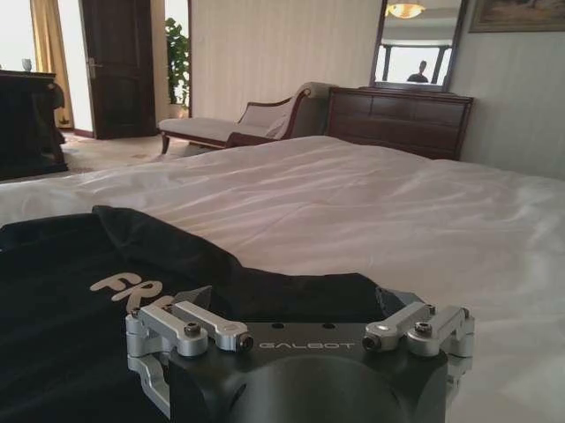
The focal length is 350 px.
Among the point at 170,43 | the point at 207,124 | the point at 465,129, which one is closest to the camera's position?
the point at 465,129

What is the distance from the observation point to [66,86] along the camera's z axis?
4395mm

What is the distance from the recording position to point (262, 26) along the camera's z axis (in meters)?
3.75

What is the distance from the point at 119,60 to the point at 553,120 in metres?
4.74

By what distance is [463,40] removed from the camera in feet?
9.41

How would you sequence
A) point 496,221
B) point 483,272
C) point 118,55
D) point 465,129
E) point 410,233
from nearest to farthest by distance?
point 483,272 < point 410,233 < point 496,221 < point 465,129 < point 118,55

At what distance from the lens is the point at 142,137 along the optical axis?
4920 mm

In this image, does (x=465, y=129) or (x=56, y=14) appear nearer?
(x=465, y=129)

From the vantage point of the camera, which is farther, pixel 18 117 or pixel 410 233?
pixel 18 117

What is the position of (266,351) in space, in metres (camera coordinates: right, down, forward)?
(-0.004, 0.049, 0.122)

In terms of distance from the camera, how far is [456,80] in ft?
9.74

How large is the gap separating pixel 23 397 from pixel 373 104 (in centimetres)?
302.2

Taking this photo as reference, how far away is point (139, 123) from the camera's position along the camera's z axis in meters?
4.85

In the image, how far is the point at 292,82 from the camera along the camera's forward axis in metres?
3.74

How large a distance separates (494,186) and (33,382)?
43.75 inches

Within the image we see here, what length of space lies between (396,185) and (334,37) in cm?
298.5

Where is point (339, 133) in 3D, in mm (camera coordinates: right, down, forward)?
(553, -731, 3117)

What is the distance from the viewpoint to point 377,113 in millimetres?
2910

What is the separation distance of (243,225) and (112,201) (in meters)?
0.26

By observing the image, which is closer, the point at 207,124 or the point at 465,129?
the point at 465,129

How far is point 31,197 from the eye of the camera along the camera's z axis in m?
0.58

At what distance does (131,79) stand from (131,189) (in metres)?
4.60

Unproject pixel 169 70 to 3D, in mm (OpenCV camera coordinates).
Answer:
(-1642, -2197, 5216)
